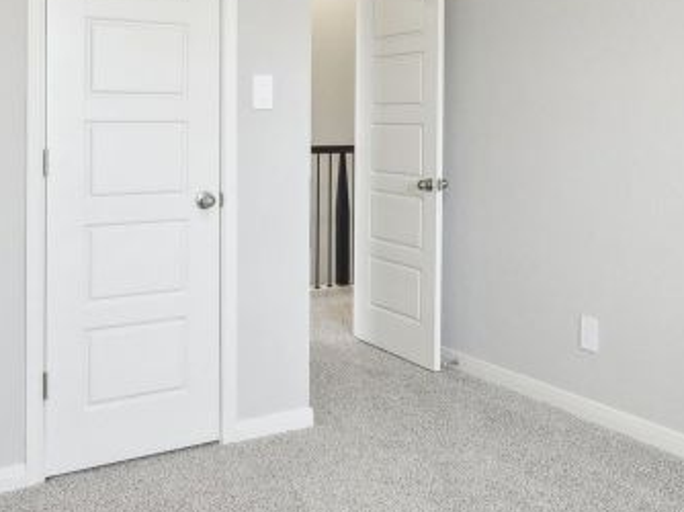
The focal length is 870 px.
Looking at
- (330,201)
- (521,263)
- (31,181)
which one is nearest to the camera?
(31,181)

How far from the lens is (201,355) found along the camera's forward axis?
3.46 m

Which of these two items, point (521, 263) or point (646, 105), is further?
point (521, 263)

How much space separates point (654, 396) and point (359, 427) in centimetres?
117

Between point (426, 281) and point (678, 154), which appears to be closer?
point (678, 154)

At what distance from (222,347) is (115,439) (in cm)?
48

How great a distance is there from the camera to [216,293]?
3.45 m

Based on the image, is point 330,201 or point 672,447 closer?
point 672,447

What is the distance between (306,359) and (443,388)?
0.80 metres

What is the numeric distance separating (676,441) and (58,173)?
245 centimetres

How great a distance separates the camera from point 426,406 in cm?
389

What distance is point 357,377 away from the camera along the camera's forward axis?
4309 millimetres

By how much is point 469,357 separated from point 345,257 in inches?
94.1

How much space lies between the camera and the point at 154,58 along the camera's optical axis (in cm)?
320

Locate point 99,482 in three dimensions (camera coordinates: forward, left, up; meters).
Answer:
(3.21, 0.81, -0.75)

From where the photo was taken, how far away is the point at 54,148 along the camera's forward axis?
10.1 feet

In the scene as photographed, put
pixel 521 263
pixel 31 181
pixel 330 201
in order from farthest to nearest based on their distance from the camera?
1. pixel 330 201
2. pixel 521 263
3. pixel 31 181

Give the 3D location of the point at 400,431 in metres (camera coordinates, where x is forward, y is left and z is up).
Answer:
(3.61, -0.24, -0.68)

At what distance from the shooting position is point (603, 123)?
349 centimetres

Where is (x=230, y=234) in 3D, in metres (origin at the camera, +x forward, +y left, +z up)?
(3.42, 0.42, 0.09)

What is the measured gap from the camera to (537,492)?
9.91ft

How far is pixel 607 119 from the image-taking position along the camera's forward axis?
347 centimetres

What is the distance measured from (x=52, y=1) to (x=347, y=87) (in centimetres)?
390
